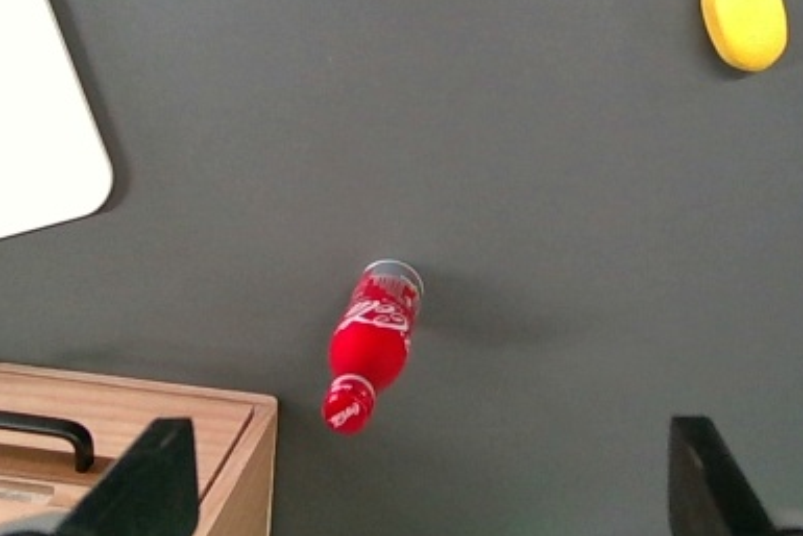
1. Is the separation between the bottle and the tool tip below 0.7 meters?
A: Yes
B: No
A: Yes
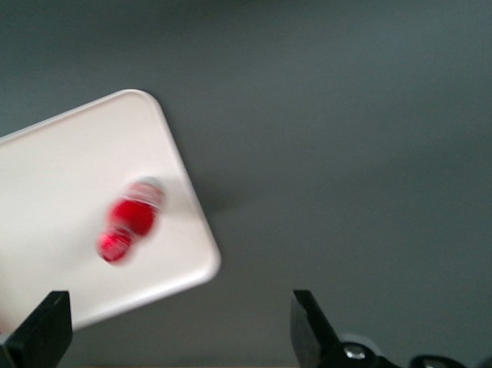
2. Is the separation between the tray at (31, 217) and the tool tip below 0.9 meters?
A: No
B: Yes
B: Yes
